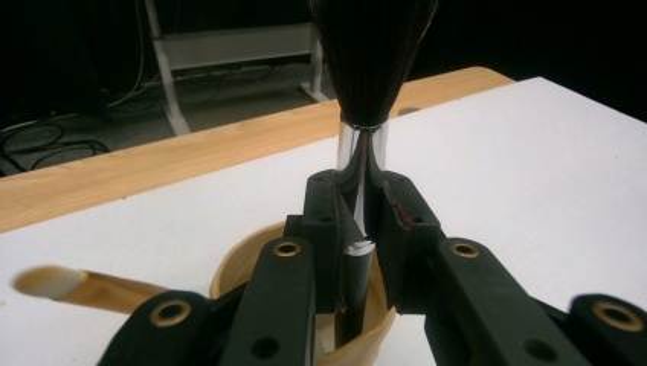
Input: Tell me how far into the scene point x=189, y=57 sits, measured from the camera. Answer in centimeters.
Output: 141.5 cm from the camera.
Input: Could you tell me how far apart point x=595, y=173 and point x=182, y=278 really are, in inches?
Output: Roughly 15.9 in.
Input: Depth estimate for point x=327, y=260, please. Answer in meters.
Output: I'd estimate 0.078 m.
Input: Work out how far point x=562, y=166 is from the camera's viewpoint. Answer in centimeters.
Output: Looks like 34.7 cm.
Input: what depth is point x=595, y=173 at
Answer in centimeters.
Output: It's about 34.4 cm away.
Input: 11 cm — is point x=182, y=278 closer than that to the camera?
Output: No
